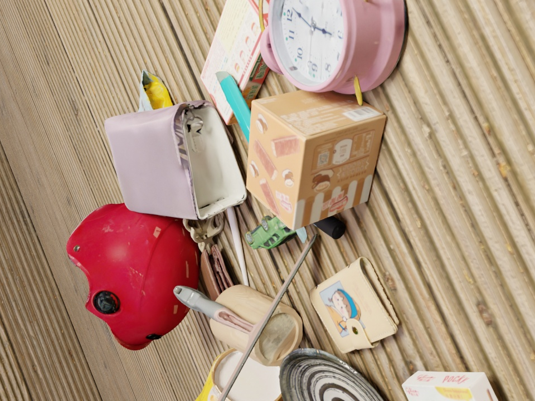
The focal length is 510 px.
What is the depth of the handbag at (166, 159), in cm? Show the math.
Edges: (117, 179), (234, 151)
Physical size ≈ 16.2 cm
Size in pixels = √((234 - 117)² + (179 - 151)²) = 120 px
Distance = focal length · physical size / size in pixels = 510 · 16.2 / 120 = 68.8 cm
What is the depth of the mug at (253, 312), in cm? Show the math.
Edges: (215, 299), (300, 342)
Physical size ≈ 12.8 cm
Size in pixels = √((300 - 215)² + (342 - 299)²) = 95 px
Distance = focal length · physical size / size in pixels = 510 · 12.8 / 95 = 68.7 cm
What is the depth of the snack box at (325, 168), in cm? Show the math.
Edges: (247, 157), (378, 157)
Physical size ≈ 11.9 cm
Size in pixels = 378 - 247 = 131 px
Distance = focal length · physical size / size in pixels = 510 · 11.9 / 131 = 46.3 cm
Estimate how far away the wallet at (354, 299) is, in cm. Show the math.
Edges: (335, 273), (377, 344)
Physical size ≈ 8.9 cm
Size in pixels = √((377 - 335)² + (344 - 273)²) = 82 px
Distance = focal length · physical size / size in pixels = 510 · 8.9 / 82 = 55.4 cm
